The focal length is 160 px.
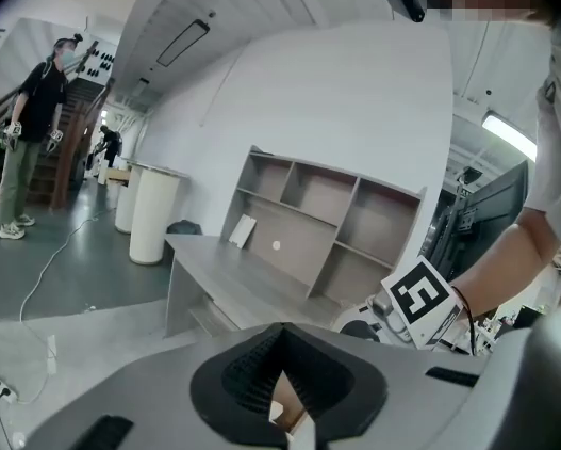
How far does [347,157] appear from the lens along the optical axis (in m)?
0.790

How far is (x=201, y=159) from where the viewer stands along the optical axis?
1453 millimetres

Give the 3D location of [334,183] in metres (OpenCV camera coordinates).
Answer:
(0.277, -0.214, 0.797)

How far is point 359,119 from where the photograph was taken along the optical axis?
0.770 metres

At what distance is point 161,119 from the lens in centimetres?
249.5

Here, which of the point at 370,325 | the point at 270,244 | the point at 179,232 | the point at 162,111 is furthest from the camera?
the point at 162,111

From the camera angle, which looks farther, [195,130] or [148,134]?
[148,134]

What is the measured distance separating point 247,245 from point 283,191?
441mm

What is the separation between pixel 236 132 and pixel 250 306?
51.60 inches

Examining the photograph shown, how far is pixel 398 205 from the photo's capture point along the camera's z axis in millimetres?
636

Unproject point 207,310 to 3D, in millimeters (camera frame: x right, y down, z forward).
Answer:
(-532, 608, 993)

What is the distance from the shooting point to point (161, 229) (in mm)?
1121

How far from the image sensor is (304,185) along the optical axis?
2.892 ft

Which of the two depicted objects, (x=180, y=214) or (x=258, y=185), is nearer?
(x=258, y=185)

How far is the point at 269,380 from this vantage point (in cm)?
7.3

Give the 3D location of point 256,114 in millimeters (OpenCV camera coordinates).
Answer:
(-192, -884, 1159)

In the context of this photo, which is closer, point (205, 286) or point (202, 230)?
point (205, 286)

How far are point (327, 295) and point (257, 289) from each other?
37.2cm

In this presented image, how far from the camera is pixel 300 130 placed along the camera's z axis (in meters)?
0.944

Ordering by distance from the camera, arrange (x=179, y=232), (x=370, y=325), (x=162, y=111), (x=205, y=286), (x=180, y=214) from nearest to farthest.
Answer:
(x=370, y=325) → (x=205, y=286) → (x=179, y=232) → (x=180, y=214) → (x=162, y=111)

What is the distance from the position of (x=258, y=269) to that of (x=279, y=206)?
1.253ft

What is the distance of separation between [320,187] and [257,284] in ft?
1.916

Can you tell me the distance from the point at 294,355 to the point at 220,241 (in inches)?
38.23
